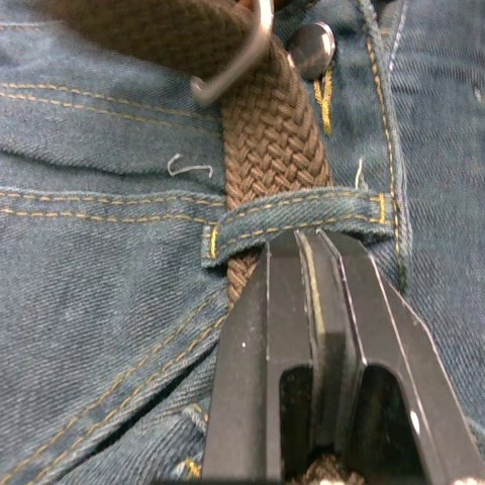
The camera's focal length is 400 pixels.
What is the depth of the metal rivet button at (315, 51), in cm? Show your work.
Physical size ≈ 1.5 cm
Edges: (301, 28), (326, 69)
Size in pixels = sqrt((326 - 301)^2 + (69 - 28)^2) = 48 px
Depth = focal length * physical size / size in pixels = 400 * 1.5 / 48 = 12.5 cm
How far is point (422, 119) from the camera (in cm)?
11.9
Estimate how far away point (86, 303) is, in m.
0.09
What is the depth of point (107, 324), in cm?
9.0
